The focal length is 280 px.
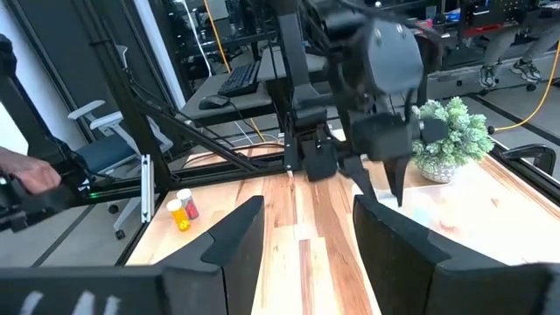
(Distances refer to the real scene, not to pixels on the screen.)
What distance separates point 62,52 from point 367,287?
9.567 feet

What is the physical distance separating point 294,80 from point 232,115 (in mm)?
451

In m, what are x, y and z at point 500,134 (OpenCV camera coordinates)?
(1.626, -0.169, 2.126)

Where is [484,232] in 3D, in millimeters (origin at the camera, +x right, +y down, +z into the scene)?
(291, 111, 413)

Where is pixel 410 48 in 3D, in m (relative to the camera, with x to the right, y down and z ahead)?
(0.124, -0.108, 0.281)

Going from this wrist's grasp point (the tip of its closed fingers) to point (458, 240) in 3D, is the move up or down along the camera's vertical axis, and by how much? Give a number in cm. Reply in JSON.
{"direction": "down", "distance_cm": 10.3}

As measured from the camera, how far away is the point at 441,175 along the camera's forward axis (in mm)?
489

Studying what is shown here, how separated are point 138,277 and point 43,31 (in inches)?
121.87

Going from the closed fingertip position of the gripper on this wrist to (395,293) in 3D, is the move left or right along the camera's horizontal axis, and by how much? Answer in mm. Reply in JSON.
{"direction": "right", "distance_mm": 18}

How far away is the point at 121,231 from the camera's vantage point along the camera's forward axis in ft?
6.11

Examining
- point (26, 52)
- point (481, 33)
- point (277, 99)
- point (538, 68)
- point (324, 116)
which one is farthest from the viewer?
point (538, 68)

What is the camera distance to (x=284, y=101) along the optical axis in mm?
920

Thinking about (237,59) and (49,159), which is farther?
(237,59)

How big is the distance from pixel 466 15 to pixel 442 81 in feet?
4.56

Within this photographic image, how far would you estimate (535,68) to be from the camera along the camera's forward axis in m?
2.82

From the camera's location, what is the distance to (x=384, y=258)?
0.259 feet

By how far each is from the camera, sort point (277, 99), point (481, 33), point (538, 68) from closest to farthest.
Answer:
point (277, 99) → point (481, 33) → point (538, 68)

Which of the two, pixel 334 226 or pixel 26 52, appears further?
pixel 26 52

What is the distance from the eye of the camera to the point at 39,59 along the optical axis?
7.352ft

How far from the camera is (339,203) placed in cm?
53.2

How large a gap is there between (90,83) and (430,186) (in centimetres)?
277.3

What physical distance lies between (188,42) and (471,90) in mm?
3194

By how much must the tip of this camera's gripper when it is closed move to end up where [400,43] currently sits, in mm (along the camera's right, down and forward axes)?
(103, -132, 173)

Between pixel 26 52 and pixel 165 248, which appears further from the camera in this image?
pixel 26 52

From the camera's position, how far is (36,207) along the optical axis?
555 mm

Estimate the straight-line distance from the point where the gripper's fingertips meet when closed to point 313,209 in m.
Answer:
0.43

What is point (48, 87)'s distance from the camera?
7.492ft
